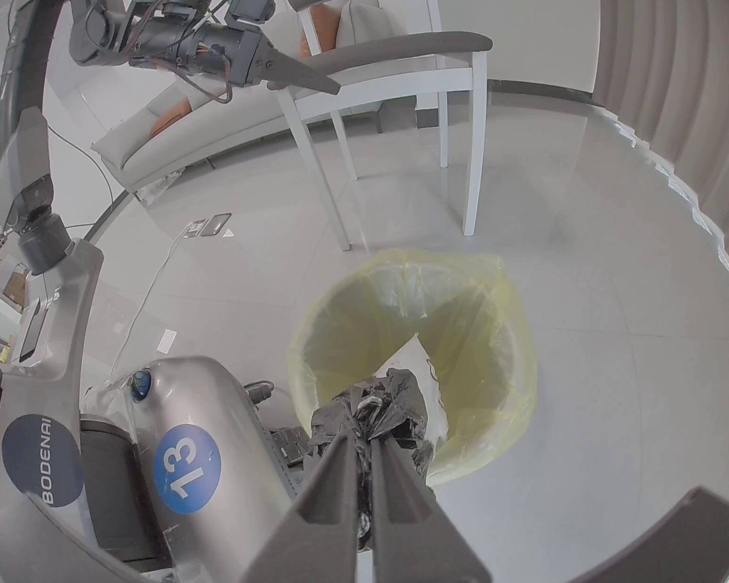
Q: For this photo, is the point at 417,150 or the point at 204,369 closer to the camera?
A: The point at 204,369
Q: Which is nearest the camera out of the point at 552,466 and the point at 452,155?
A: The point at 552,466
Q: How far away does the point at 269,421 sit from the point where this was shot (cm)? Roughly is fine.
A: Roughly 44 centimeters
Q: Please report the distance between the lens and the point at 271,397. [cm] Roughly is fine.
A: Roughly 47 centimeters
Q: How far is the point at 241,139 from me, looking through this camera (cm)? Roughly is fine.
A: Roughly 122 centimeters
